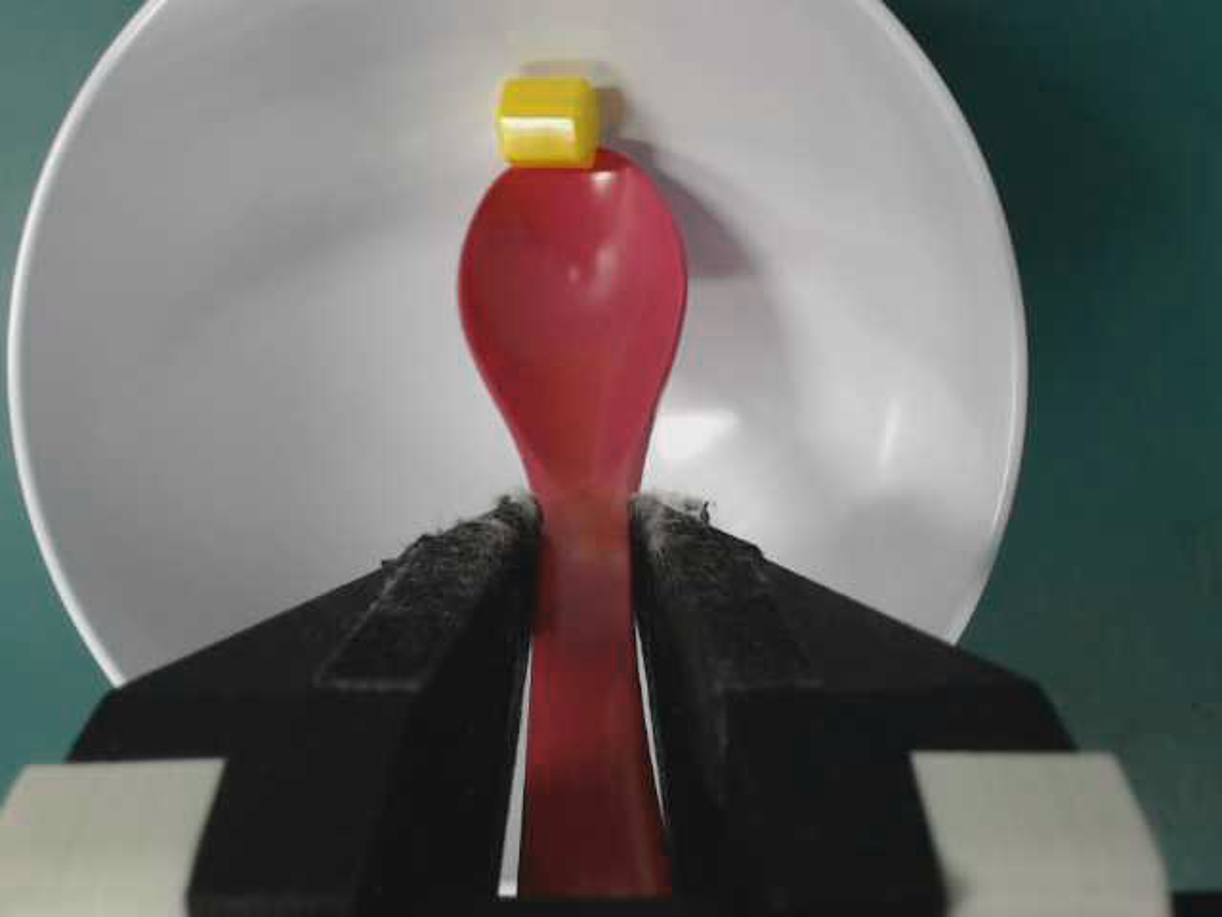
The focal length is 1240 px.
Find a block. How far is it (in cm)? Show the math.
Pixel: (548, 119)
Endpoints: (497, 121), (602, 121)
Size in the image = 602 − 497 = 105 px
True size ≈ 1.7 cm
Distance from the camera = focal length × true size ÷ size in the image = 1240 × 1.7 ÷ 105 = 20.1 cm
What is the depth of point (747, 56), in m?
0.198
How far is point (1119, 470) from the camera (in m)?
0.232
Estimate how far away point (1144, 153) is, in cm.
22.5
